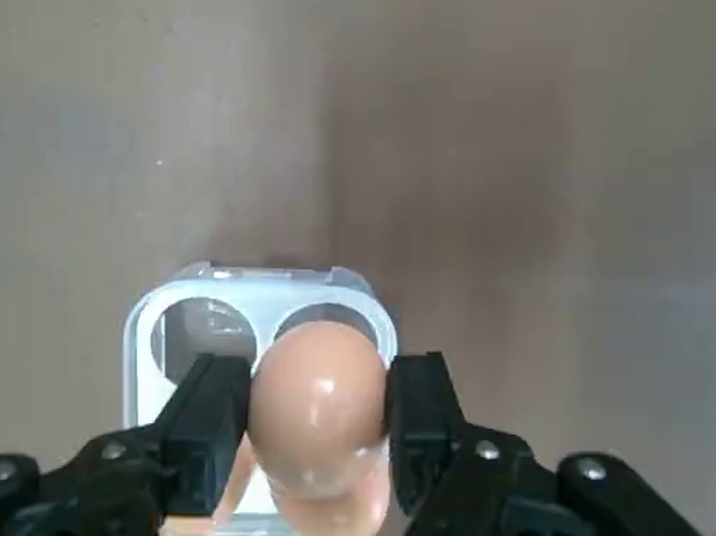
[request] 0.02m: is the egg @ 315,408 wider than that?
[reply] yes
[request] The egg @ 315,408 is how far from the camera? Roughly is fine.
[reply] approximately 5in
